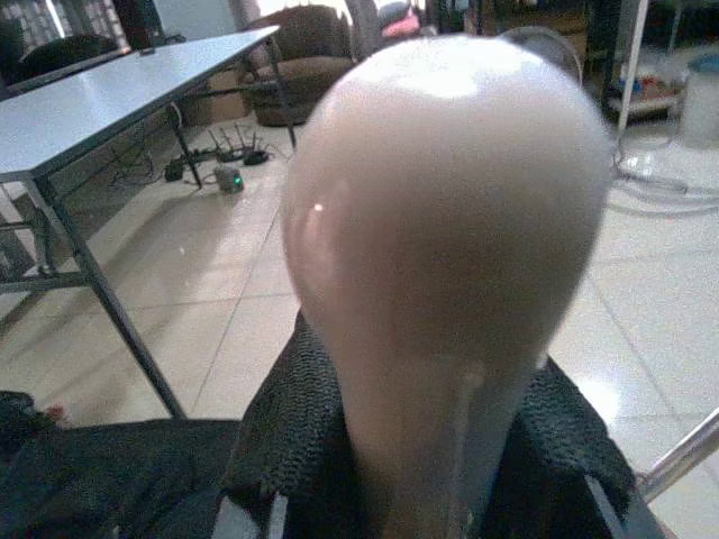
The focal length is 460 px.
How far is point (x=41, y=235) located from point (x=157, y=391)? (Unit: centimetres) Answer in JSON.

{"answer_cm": 37.1}

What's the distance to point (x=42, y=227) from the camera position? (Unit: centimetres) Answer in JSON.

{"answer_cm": 79.1}

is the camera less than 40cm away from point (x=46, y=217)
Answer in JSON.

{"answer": false}

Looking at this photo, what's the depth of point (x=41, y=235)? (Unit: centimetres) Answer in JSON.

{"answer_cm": 80.1}

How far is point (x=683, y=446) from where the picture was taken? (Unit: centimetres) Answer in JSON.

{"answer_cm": 32.7}

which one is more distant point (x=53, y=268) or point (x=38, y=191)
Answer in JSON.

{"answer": "point (x=53, y=268)"}

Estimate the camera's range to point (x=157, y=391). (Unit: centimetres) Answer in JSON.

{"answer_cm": 94.2}

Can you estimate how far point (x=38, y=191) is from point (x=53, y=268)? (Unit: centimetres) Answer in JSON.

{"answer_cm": 19.2}

